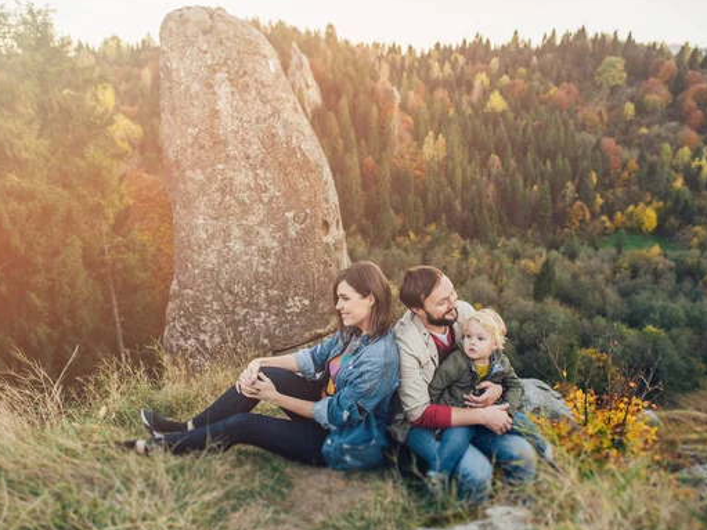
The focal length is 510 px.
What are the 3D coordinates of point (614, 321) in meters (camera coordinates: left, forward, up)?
(-19.34, 37.47, -4.20)

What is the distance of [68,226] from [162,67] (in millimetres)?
5517

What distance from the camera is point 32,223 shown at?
11012 mm

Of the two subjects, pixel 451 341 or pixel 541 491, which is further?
pixel 451 341

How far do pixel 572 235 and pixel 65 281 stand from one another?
5511 centimetres

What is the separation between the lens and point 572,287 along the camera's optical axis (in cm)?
4292

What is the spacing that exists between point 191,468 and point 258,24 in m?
74.2

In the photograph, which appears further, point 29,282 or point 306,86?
point 306,86

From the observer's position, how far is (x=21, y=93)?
40.5ft

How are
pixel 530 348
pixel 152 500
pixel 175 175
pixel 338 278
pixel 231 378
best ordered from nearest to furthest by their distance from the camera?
pixel 152 500, pixel 338 278, pixel 231 378, pixel 175 175, pixel 530 348

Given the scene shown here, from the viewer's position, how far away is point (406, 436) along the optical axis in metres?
3.53

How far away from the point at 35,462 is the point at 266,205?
572 centimetres

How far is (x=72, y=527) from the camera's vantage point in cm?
269

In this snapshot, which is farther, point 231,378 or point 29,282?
point 29,282

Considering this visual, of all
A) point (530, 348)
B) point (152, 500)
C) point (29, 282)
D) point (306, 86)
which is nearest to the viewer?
point (152, 500)

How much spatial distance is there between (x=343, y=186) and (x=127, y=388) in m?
49.2

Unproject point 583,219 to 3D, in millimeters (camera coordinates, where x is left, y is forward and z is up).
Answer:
(-28807, 63613, 5719)

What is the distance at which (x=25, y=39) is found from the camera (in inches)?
623

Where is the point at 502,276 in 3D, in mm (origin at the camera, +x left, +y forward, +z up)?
(-12676, 42981, -944)

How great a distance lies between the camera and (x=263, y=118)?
855 centimetres

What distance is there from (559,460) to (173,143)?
24.5 ft

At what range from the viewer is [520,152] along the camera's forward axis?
74.0 metres

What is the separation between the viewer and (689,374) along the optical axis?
30905 mm
